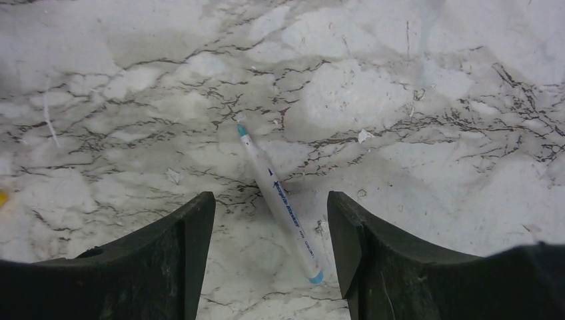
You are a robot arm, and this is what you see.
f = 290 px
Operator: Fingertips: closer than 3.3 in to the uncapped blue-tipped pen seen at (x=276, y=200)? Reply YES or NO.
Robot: YES
